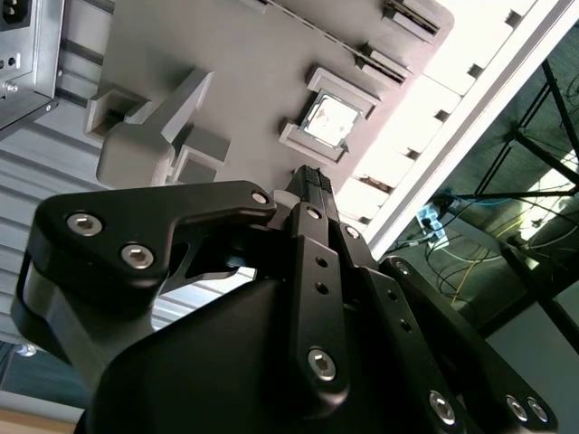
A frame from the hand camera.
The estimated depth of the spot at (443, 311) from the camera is 10.6 centimeters.
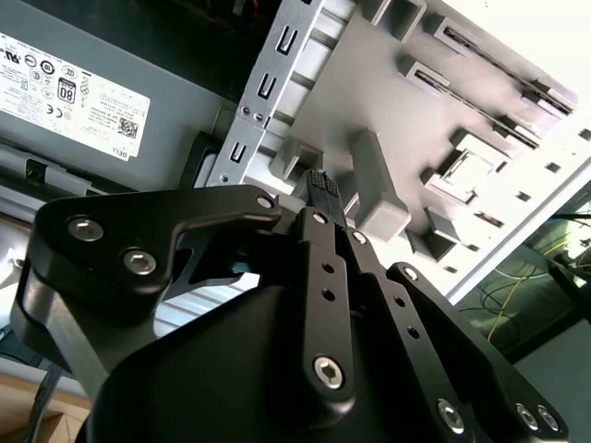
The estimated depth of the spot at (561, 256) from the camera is 146.1 centimeters.
